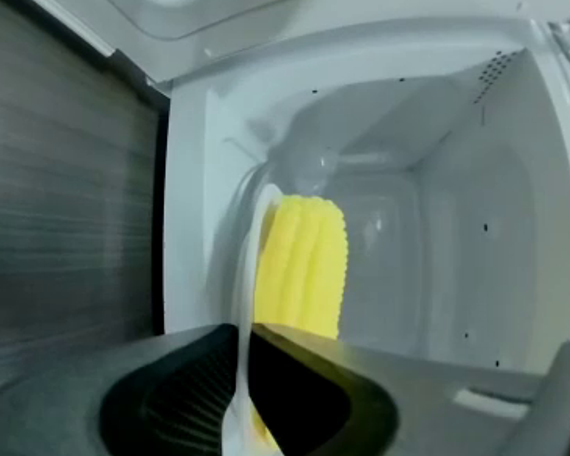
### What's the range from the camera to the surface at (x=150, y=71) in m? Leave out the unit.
0.099

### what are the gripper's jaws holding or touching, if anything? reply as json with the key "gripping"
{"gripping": "the edge of a thin white plate or tray"}

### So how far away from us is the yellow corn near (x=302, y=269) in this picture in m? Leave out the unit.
0.125

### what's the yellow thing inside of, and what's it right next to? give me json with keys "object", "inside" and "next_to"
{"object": "yellow corn", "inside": "white box-like compartment", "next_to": "white plate or tray"}

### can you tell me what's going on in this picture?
a gripper with black fingertips has hold of a white plate or tray with yellow corn beside it, inside a white box-like compartment.

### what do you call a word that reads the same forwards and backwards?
a palindrome

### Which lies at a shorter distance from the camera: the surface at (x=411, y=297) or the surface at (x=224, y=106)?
surface at (x=224, y=106)

